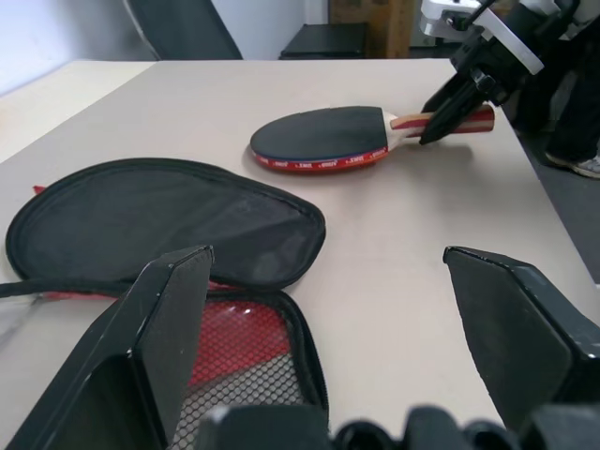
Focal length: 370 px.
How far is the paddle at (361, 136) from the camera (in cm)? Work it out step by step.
Physical size ≈ 18.4 cm
Edges: (250, 147), (422, 131)
Size in pixels = sqrt((422 - 250)^2 + (147 - 131)^2) = 173 px
Depth = focal length * physical size / size in pixels = 370 * 18.4 / 173 = 39.4 cm
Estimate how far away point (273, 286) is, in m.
0.25
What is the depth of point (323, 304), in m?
0.26
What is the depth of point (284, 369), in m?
0.21
